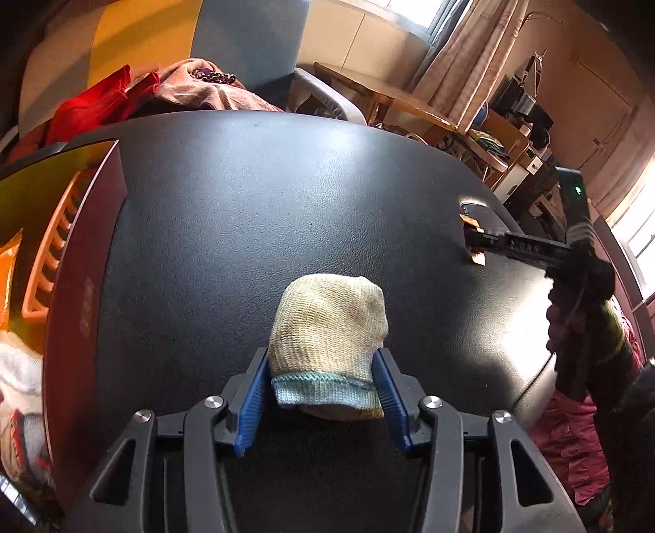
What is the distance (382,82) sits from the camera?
0.944m

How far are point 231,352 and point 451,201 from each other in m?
0.379

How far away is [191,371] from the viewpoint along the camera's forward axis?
119 mm

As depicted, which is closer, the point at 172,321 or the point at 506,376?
the point at 172,321

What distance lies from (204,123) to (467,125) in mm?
1507

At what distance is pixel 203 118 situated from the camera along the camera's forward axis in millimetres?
272

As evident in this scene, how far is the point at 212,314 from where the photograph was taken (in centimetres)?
14.1

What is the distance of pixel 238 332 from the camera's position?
0.141 m

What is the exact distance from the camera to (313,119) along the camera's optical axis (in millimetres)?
356

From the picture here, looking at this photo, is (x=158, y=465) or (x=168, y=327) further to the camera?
(x=168, y=327)

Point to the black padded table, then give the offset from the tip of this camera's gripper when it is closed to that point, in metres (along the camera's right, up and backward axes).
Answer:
[287, 197], offset (-0.032, 0.116, -0.089)

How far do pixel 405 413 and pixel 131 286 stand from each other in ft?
0.549

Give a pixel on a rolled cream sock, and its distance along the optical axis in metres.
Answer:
(328, 328), 0.111 metres

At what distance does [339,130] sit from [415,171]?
14.2cm

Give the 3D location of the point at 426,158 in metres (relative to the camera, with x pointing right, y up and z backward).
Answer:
(0.211, 0.258, -0.429)

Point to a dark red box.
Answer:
[82, 287]

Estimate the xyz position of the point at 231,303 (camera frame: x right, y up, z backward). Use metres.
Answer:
(-0.056, -0.010, -0.149)

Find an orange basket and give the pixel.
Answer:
(49, 254)

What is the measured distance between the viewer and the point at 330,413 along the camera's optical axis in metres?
0.107

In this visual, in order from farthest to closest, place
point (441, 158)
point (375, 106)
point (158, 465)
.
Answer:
1. point (375, 106)
2. point (441, 158)
3. point (158, 465)

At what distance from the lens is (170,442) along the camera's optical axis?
60mm
